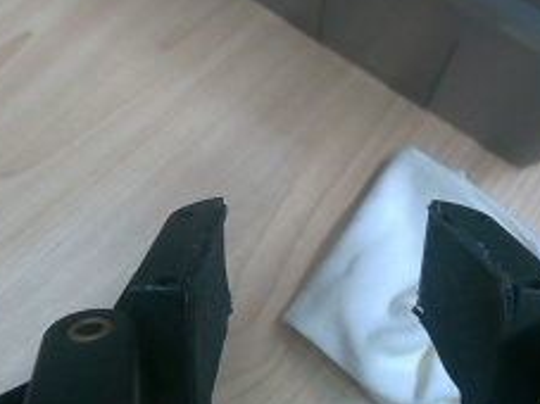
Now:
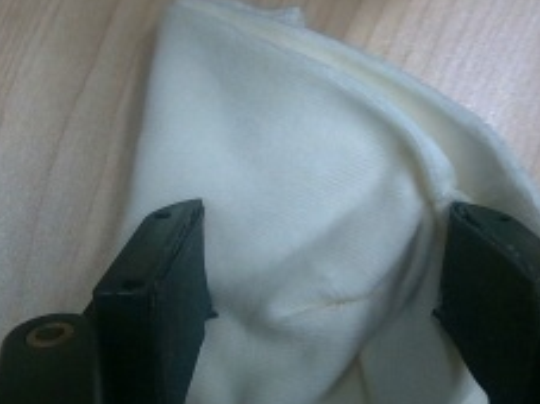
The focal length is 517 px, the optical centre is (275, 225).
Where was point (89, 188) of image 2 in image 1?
[325, 232]
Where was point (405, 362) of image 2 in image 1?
hidden
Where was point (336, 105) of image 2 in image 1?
hidden
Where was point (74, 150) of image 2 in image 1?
[322, 212]
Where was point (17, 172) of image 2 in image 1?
[291, 215]
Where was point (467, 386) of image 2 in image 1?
hidden
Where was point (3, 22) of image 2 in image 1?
[302, 145]
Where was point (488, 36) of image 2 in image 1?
out of view
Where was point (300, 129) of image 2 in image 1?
hidden
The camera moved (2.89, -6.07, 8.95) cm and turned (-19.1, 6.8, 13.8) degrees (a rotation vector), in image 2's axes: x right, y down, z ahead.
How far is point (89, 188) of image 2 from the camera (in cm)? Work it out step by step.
Same point in image 1: (325, 232)
Lens distortion: small
Without the rotation = (325, 232) rotated by (19.1, -6.8, -13.8) degrees = (243, 50)
Disparity in x = 243 − 89 = 154 px
Pixels from centre = 243 − 275 = -32 px
Depth = (focal length × move right − pixels from centre × move ahead) / disparity = (517 × 2.89 − (-32) × 8.95) / 154 = (1494.13 − (-286.4)) / 154 = 1780.53 / 154 = 11.6 cm
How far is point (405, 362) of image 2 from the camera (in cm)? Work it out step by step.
Same point in image 1: hidden, so can't triangulate
Depth by eye ≈ 10.1 cm
